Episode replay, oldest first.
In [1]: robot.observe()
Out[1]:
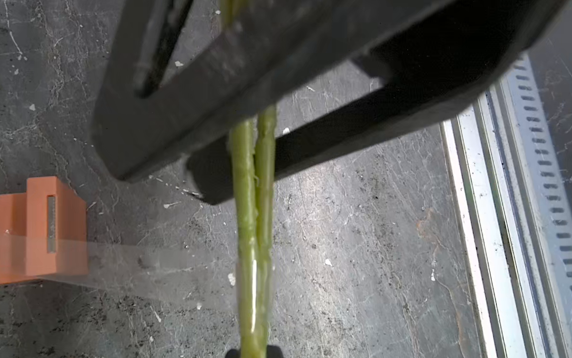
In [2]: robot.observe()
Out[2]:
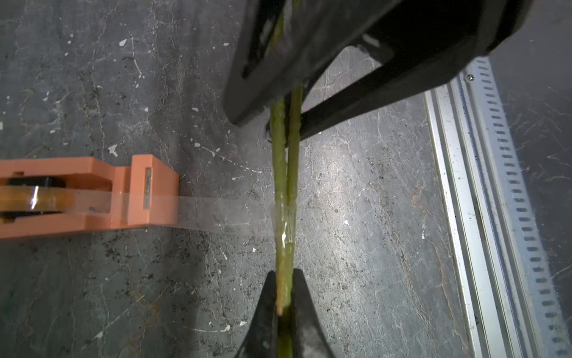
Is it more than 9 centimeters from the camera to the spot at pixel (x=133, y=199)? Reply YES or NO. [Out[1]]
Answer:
YES
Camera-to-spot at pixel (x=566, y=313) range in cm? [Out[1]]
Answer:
Maybe 30.0 centimeters.
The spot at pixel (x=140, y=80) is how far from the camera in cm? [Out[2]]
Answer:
Looks like 20.4 centimeters.
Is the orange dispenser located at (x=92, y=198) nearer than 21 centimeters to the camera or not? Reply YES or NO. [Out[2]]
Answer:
YES
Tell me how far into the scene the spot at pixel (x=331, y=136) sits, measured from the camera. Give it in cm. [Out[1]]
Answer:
About 8.7 centimeters from the camera.
